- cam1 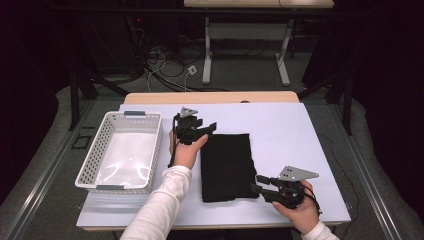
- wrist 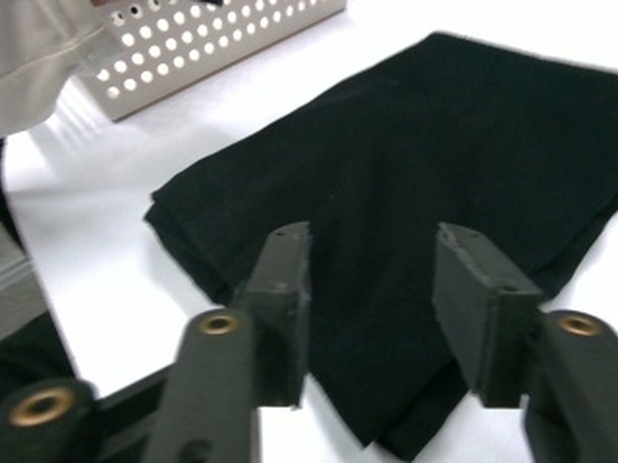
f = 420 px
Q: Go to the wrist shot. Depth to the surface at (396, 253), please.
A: I'd say 0.193 m.
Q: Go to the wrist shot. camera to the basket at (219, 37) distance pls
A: The depth is 0.374 m.
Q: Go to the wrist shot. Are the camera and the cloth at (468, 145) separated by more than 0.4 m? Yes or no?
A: No.
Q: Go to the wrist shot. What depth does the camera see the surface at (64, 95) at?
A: Somewhere near 0.422 m.
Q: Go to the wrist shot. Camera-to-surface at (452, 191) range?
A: It's about 0.212 m away.
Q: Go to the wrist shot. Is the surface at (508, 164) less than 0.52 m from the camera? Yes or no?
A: Yes.
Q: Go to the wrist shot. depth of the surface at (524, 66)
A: The depth is 0.271 m.
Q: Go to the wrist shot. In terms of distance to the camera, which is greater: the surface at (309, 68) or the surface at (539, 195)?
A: The surface at (309, 68) is more distant.
